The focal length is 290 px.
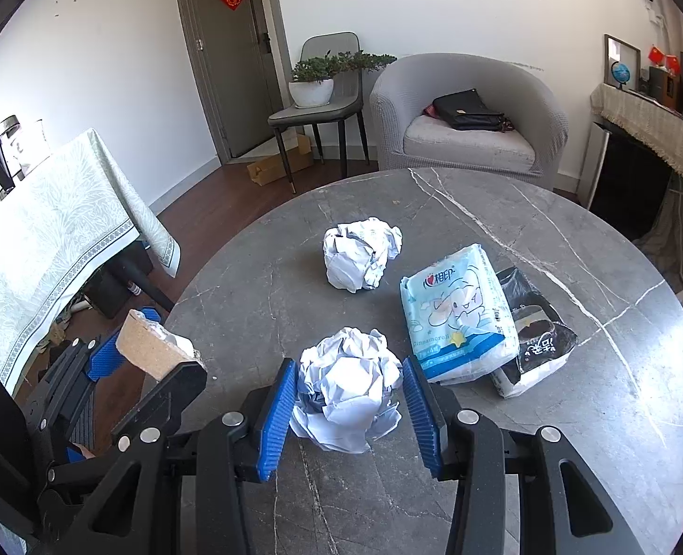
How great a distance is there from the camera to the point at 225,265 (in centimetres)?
25.5

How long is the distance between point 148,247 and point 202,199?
534 mm

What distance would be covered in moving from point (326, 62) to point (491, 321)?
53.17 inches

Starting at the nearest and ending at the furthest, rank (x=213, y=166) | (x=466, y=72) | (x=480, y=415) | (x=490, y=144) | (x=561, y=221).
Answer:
1. (x=480, y=415)
2. (x=561, y=221)
3. (x=490, y=144)
4. (x=466, y=72)
5. (x=213, y=166)

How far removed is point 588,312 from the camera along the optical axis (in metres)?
0.157

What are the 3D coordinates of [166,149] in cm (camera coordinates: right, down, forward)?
(-127.6, -94.1, 167.2)

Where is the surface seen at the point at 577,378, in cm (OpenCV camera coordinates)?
(14.6, 6.1, 12.6)

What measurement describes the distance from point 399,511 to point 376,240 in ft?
0.534

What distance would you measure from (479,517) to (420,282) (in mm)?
142

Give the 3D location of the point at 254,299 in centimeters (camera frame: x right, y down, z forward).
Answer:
(-6.8, 1.7, 21.7)

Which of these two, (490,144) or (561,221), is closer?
(561,221)

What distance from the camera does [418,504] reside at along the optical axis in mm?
102

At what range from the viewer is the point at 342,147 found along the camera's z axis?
1229 millimetres

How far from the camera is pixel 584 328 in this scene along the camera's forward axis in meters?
0.148

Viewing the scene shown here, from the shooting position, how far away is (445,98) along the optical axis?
3.533ft

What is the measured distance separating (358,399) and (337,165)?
1.736 m

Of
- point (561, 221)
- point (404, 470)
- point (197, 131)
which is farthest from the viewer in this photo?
point (197, 131)

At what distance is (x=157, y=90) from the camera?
1402 mm

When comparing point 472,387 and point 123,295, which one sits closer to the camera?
point 472,387

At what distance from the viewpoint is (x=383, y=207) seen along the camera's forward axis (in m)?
0.283

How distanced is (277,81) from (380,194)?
2.789 meters

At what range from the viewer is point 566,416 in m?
0.112

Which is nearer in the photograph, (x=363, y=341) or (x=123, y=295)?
(x=363, y=341)
